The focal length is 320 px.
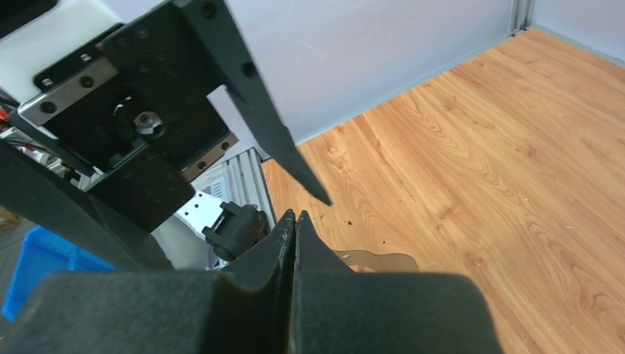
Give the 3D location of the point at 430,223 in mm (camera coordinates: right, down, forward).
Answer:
(200, 79, 524)

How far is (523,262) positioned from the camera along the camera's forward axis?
0.441 meters

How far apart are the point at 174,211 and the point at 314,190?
9.1 cm

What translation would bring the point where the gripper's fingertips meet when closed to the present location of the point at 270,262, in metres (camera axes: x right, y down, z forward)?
(-0.005, 0.004, -0.065)

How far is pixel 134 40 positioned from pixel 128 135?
51mm

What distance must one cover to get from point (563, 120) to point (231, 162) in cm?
69.4

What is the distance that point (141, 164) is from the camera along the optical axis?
6.76 inches

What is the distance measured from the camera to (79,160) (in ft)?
0.545

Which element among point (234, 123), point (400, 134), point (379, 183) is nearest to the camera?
point (379, 183)

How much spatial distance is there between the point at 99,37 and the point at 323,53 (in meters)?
0.597

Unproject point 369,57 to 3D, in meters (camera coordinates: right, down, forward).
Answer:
(0.138, -0.270, 0.729)

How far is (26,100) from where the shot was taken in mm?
141

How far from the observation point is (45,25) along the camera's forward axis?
0.446ft

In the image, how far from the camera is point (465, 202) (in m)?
0.524

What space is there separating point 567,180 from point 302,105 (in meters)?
0.531

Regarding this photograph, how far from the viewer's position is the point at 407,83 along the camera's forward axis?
2.613 ft

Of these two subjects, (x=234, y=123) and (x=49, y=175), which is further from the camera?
(x=234, y=123)

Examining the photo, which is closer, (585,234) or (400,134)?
(585,234)

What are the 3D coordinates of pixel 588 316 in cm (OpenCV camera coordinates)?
(33.9, 17.1, 38.3)

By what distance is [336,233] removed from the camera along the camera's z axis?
57.5 cm

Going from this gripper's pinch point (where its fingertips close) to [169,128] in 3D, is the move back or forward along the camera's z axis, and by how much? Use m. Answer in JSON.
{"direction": "forward", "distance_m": 0.032}

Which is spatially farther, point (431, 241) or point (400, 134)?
point (400, 134)

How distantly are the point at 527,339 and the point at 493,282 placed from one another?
74mm

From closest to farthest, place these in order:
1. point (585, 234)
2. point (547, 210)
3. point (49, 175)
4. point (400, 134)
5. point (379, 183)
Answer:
point (49, 175) → point (585, 234) → point (547, 210) → point (379, 183) → point (400, 134)

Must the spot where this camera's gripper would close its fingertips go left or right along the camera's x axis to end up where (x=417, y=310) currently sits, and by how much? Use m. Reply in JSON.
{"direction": "right", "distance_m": 0.017}

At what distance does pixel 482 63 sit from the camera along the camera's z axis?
707mm

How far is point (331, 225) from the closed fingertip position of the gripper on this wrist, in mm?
449
